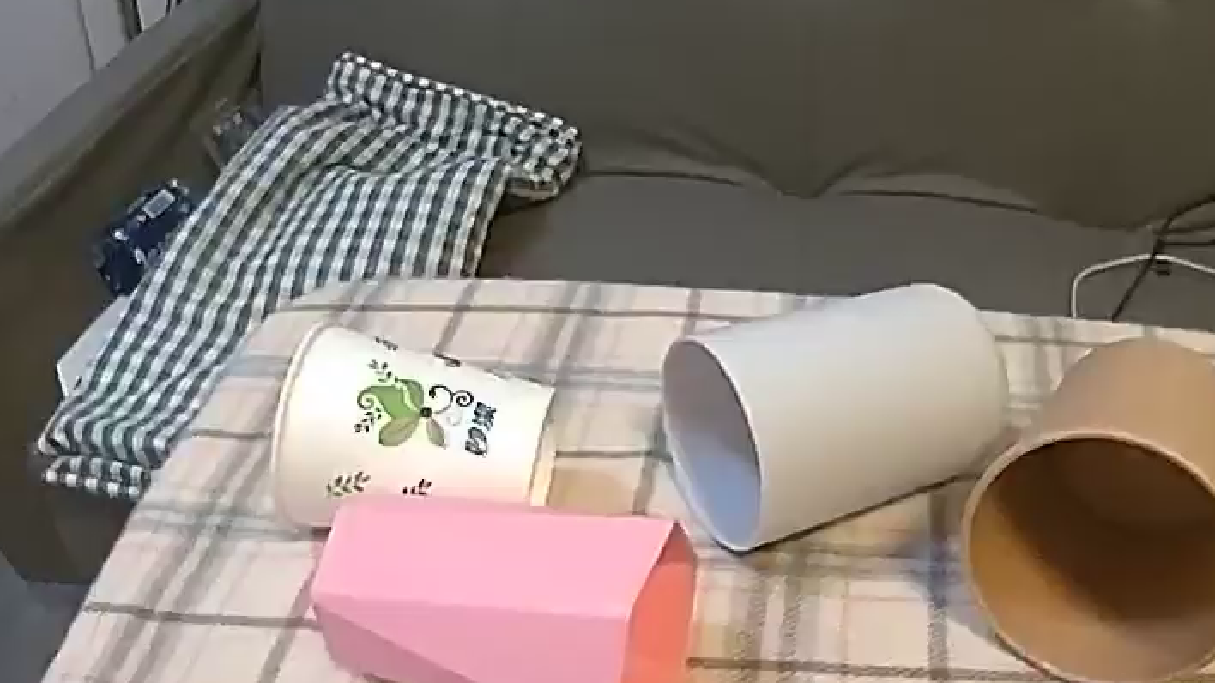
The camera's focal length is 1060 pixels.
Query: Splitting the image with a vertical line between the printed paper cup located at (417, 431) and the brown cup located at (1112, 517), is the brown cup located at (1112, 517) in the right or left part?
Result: right
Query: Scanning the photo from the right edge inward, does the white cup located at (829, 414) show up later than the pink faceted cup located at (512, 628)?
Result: no
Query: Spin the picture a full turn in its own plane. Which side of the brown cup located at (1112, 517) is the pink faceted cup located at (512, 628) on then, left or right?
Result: left
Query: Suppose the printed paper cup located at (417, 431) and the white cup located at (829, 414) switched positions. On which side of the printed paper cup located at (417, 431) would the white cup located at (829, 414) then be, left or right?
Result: left
